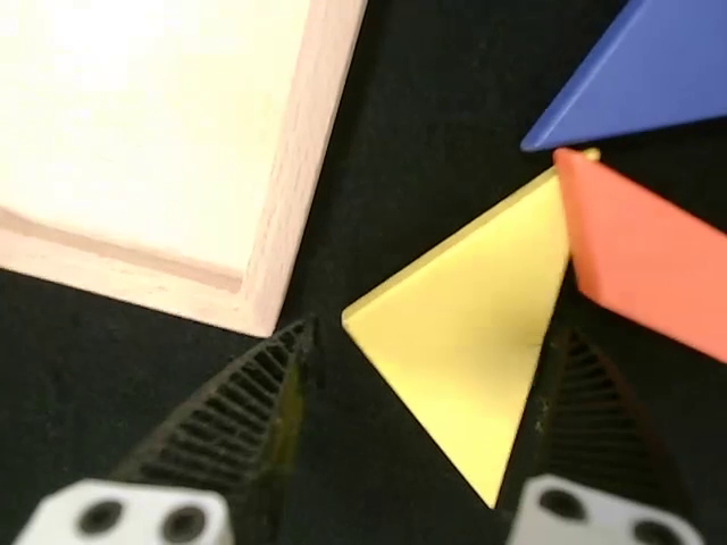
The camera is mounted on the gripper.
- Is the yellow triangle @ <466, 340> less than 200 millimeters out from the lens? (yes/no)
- yes
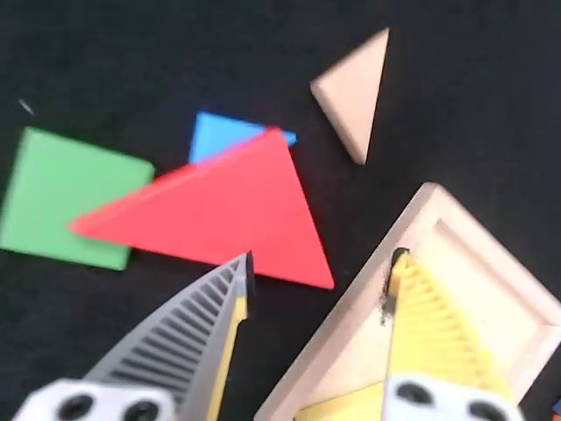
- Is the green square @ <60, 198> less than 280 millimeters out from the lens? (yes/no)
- yes
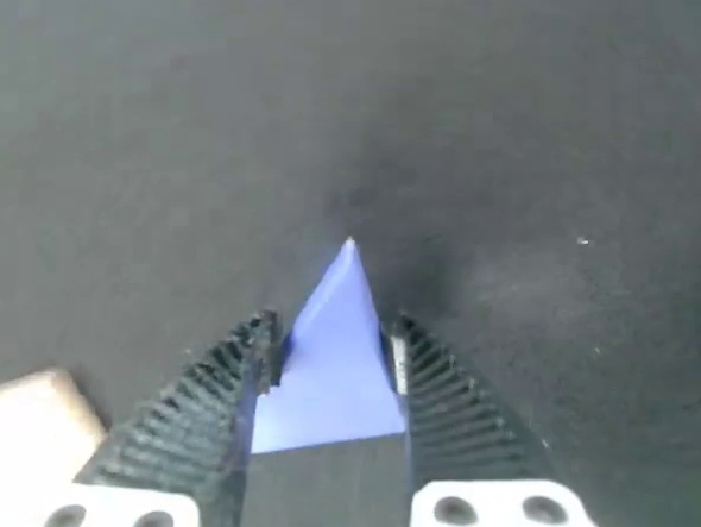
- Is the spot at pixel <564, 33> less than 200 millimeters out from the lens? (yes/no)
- yes
